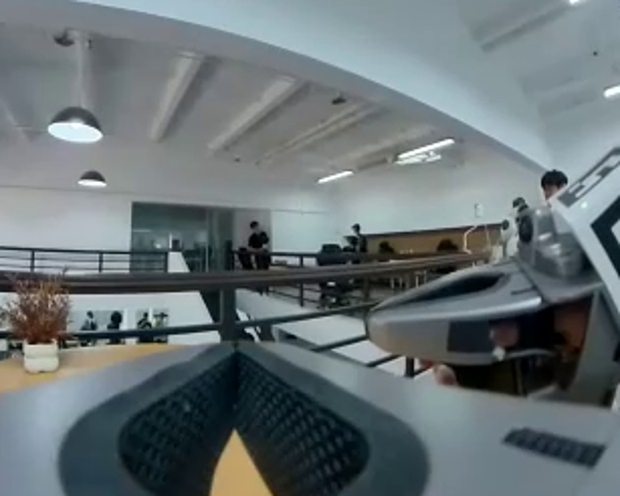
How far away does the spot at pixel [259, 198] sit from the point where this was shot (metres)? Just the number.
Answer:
6.10
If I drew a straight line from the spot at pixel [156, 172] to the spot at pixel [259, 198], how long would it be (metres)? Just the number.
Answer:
2.15
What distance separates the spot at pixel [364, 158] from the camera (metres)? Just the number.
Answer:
5.74
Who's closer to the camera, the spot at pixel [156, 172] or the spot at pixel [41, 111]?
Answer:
spot at pixel [41, 111]
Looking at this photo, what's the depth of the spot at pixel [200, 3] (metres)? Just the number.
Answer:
1.00
